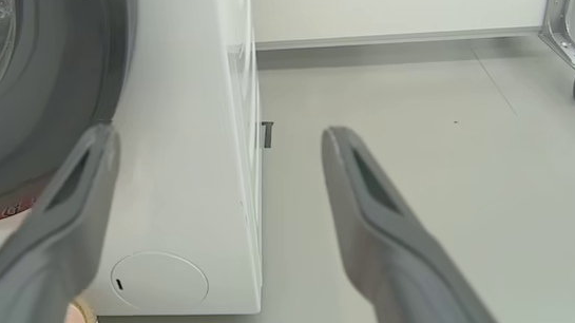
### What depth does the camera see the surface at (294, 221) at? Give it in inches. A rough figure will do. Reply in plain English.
The distance from the camera to the surface at (294, 221) is 30 inches.

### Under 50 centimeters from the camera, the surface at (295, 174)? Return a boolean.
False

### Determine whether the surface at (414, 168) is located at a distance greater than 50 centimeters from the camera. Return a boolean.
True

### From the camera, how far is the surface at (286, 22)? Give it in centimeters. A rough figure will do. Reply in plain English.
The surface at (286, 22) has a depth from the camera of 100 centimeters.

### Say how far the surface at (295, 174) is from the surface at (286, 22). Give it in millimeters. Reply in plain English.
The Euclidean distance from the surface at (295, 174) to the surface at (286, 22) measures 333 millimeters.

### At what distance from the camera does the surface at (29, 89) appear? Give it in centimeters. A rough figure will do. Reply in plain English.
The camera sees the surface at (29, 89) at a depth of 37 centimeters.

